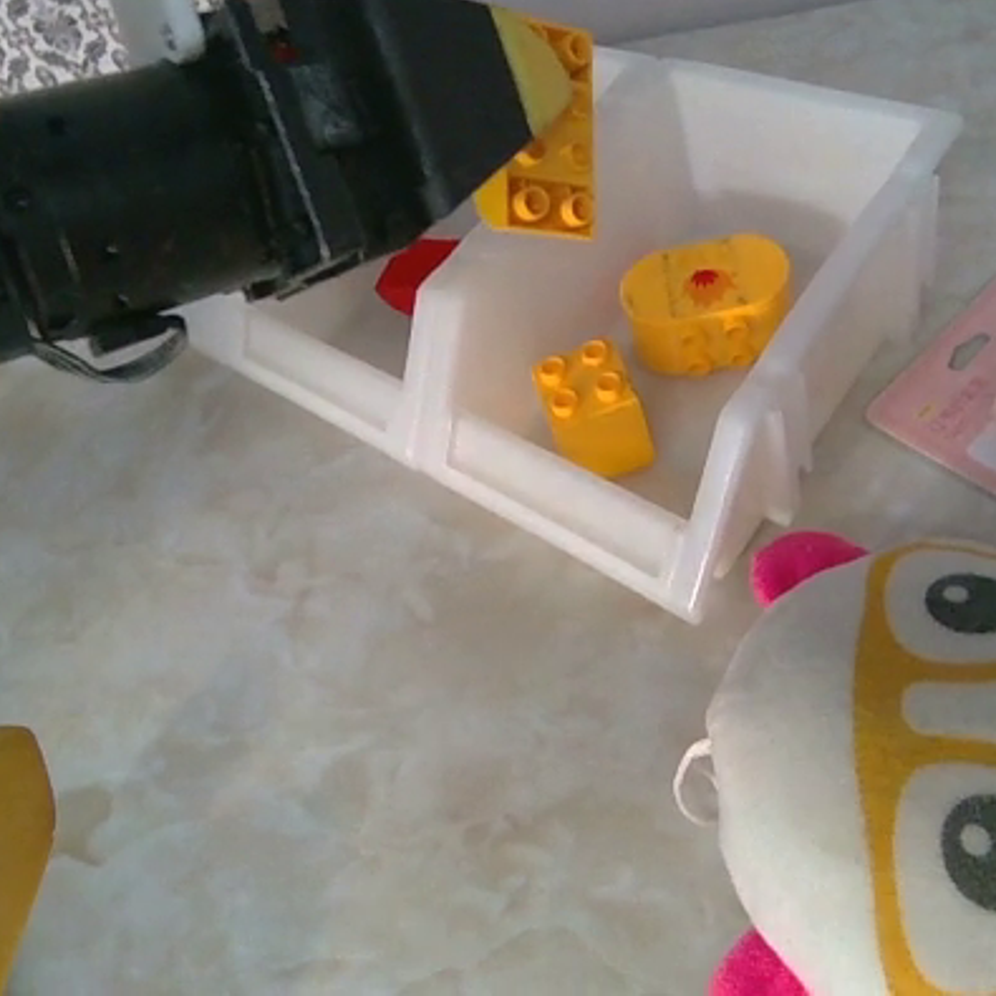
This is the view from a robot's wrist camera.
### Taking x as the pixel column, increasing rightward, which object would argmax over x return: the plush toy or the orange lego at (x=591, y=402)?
the plush toy

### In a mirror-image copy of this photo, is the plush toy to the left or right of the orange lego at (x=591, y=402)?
left

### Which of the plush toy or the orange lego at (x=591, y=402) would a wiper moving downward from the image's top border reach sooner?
the orange lego

